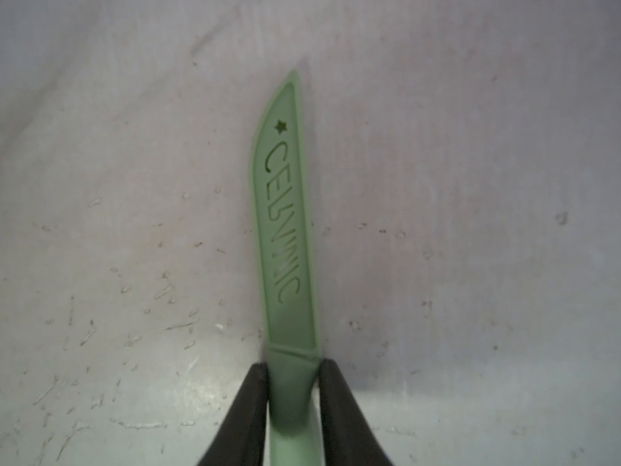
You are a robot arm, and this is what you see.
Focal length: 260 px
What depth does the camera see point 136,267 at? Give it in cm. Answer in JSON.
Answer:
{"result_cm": 9.0}
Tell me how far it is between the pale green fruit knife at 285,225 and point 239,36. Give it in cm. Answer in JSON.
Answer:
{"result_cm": 5.6}
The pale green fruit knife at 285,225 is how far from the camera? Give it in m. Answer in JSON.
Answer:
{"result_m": 0.087}
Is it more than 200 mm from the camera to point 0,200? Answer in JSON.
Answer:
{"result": false}
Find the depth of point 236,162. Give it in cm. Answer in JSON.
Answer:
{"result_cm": 8.4}
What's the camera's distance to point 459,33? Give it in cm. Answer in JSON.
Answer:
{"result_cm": 7.8}
